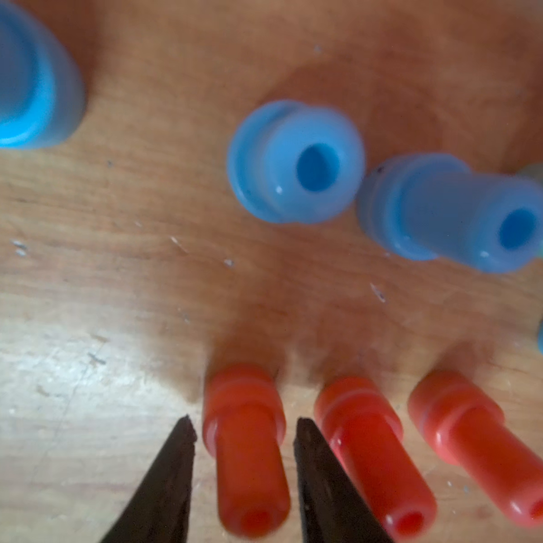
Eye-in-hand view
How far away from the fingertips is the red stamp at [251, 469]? 0.021 m
